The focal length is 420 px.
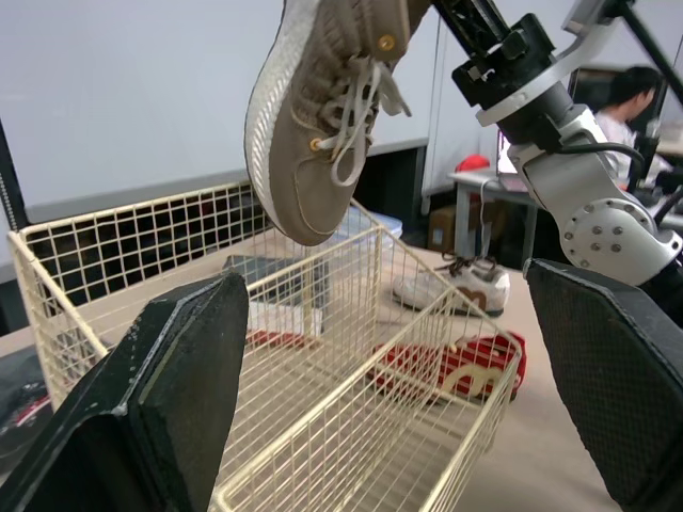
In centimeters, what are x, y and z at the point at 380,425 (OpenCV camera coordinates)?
(3.2, 15.6, 38.5)

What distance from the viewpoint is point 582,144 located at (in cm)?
25.8

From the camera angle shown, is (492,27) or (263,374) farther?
(263,374)

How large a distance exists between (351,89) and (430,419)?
12.02 inches

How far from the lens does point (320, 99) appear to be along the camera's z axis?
0.808 feet

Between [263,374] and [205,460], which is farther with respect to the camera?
[263,374]

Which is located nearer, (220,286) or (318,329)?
(220,286)

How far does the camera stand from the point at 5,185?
59.5 centimetres

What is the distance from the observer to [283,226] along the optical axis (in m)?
0.273

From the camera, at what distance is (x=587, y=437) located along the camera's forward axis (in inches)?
3.05

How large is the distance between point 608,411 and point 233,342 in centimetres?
7.1

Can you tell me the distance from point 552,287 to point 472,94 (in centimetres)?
21.6

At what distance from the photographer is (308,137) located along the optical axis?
25.3cm

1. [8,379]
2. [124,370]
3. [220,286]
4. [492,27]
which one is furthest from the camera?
[8,379]

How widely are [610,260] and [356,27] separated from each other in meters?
0.202

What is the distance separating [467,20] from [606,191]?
5.22 inches

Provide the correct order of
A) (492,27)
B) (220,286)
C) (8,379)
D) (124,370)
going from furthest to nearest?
(8,379) → (492,27) → (220,286) → (124,370)

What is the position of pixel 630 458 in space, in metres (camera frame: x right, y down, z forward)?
(0.045, 0.032, 0.066)

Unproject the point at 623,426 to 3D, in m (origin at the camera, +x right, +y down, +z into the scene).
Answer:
(0.045, 0.027, 0.067)

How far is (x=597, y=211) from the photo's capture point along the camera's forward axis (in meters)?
0.256

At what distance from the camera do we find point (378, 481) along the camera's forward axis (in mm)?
328

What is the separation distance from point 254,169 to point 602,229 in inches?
8.31

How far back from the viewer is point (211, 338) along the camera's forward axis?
0.076 metres
